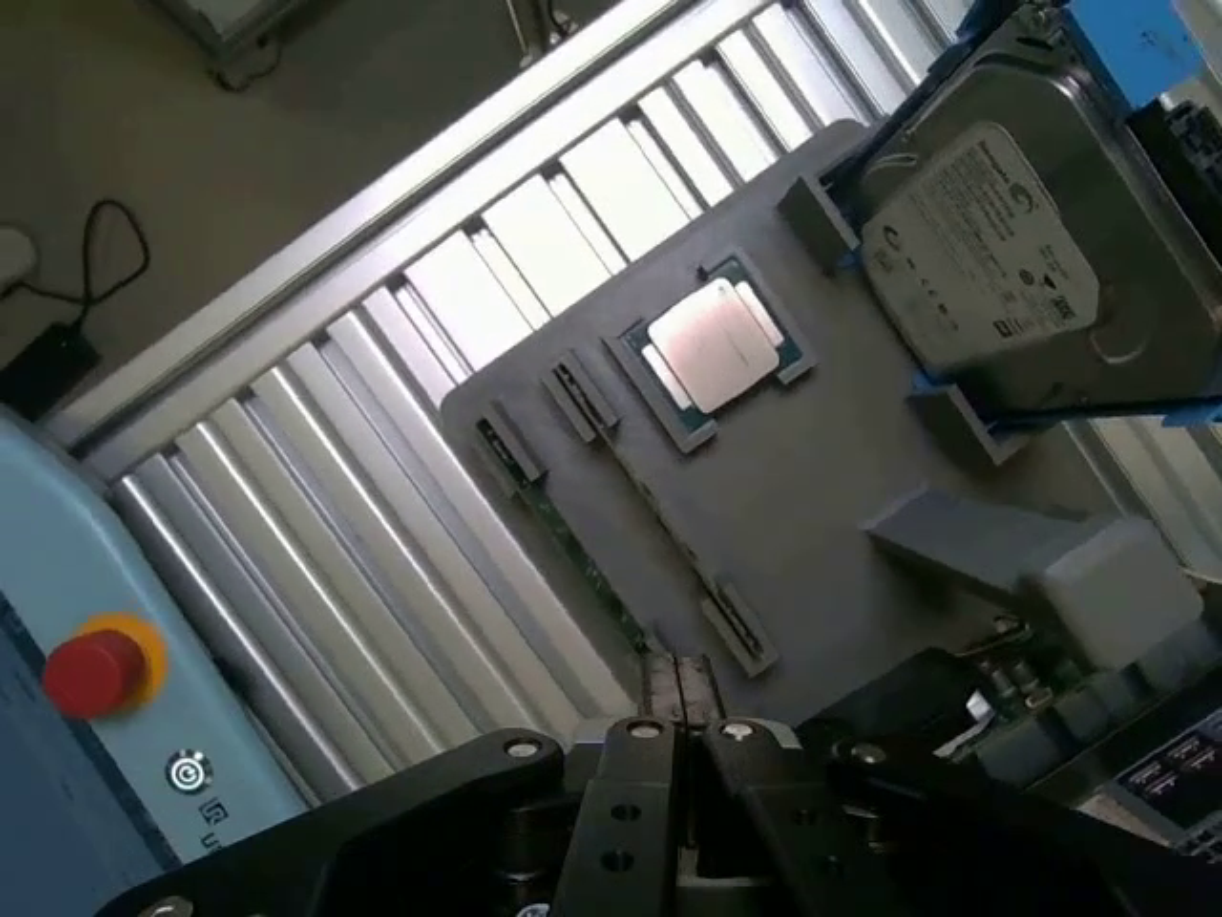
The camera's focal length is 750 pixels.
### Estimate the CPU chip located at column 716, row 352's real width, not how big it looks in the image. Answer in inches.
For the CPU chip located at column 716, row 352, the width is 1.7 inches.

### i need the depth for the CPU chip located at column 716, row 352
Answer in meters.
The distance from the camera to the CPU chip located at column 716, row 352 is 0.291 meters.

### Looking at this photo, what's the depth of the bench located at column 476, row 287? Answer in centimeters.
The bench located at column 476, row 287 appears at a camera distance of 31.3 centimeters.

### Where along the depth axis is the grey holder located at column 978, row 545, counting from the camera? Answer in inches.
Along the camera's viewing axis, the grey holder located at column 978, row 545 is 8.8 inches out.

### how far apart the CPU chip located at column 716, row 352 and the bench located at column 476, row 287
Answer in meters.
distance from the CPU chip located at column 716, row 352 to the bench located at column 476, row 287 is roughly 0.104 meters

